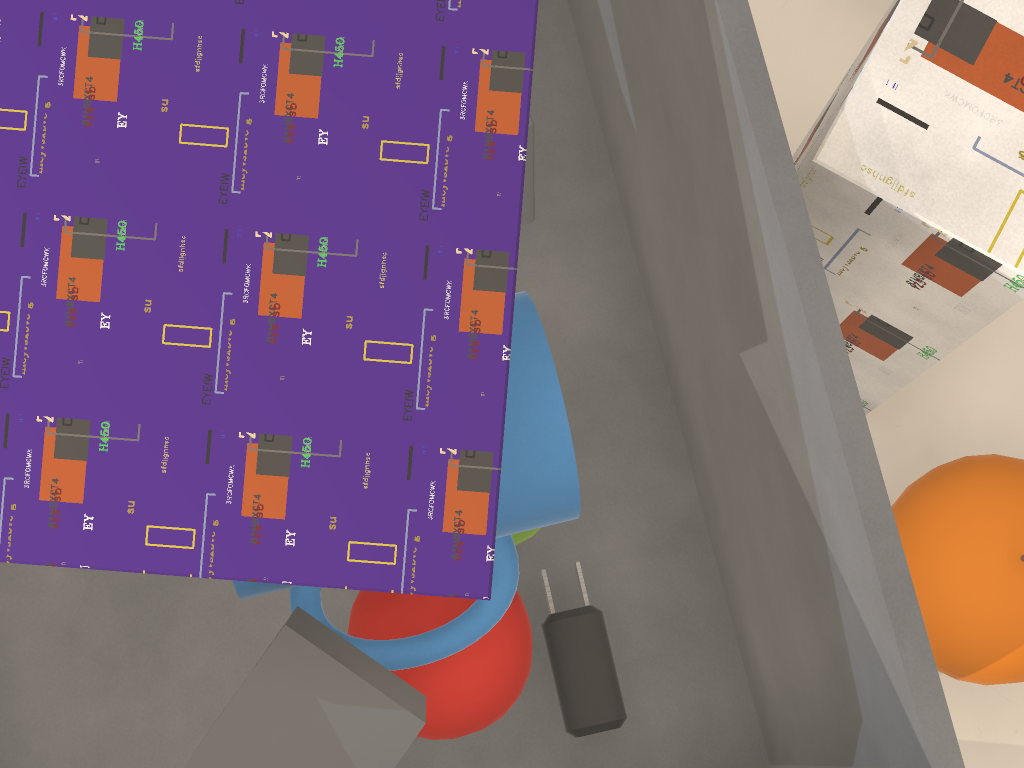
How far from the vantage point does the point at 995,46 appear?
52.8cm

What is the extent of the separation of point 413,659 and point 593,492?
0.420ft

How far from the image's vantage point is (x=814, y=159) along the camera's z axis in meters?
0.519

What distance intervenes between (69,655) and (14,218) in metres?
0.240

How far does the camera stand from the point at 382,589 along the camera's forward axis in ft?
1.627

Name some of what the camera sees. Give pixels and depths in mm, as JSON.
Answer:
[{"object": "charger", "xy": [582, 666], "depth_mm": 676}]

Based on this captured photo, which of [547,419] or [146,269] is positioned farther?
[547,419]

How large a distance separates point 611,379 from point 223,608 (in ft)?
0.546

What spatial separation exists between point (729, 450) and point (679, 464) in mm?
77

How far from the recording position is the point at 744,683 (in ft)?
2.293

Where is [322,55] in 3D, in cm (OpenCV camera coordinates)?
(-4.9, -8.6, 49.8)

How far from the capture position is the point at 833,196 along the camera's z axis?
0.535m

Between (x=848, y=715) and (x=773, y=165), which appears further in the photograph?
(x=848, y=715)

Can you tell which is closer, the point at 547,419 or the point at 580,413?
the point at 547,419

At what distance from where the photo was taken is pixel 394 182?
0.498 meters

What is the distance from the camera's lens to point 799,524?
0.562m

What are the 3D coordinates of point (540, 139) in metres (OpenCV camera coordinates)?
(0.011, -0.094, 0.734)

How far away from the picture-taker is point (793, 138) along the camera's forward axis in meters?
0.743
